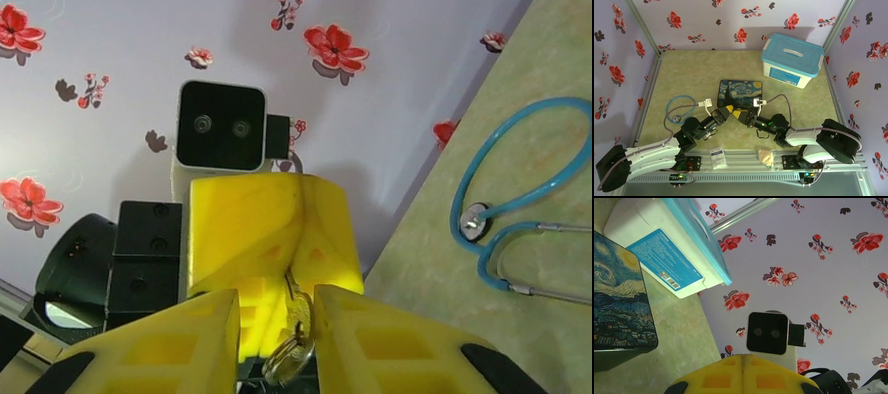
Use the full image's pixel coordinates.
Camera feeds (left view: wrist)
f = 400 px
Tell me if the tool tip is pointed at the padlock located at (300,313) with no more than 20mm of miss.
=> yes
